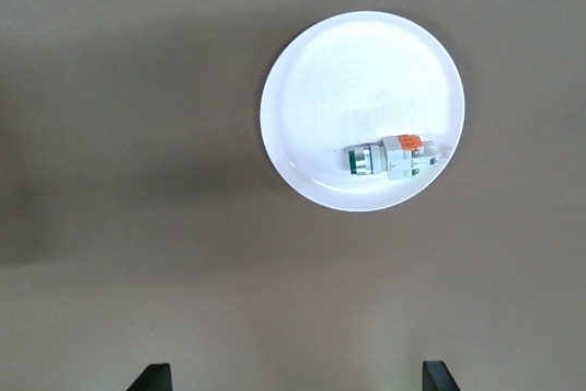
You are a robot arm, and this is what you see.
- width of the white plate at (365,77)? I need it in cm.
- 18.5 centimetres
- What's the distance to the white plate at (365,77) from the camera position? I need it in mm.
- 377 millimetres
